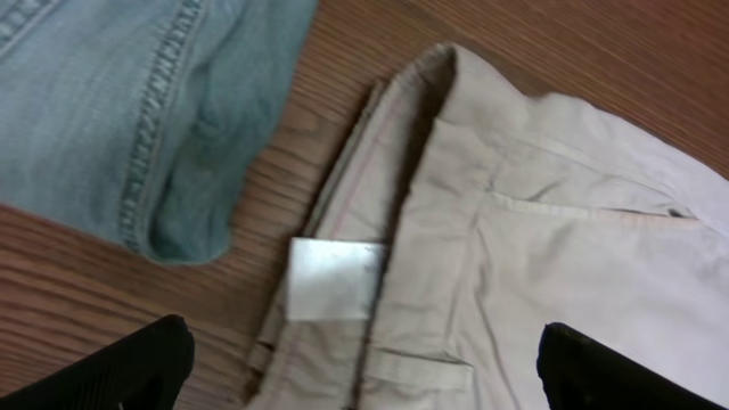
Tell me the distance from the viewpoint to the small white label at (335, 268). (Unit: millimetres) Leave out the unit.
204
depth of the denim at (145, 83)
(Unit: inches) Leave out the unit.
5.7
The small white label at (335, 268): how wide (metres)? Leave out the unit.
0.049
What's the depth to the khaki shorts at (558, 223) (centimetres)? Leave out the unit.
24.2
